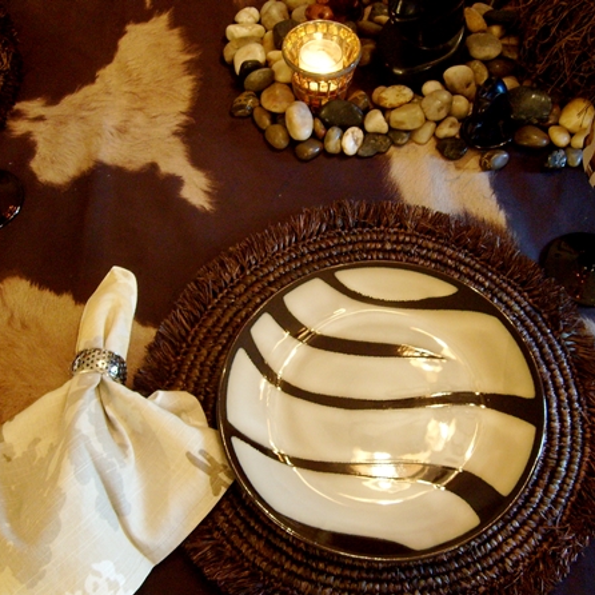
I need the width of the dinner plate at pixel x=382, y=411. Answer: approximately 0.256 meters
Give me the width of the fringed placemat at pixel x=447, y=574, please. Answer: approximately 0.369 meters
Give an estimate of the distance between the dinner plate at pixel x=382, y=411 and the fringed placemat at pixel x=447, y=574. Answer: approximately 0.134 meters
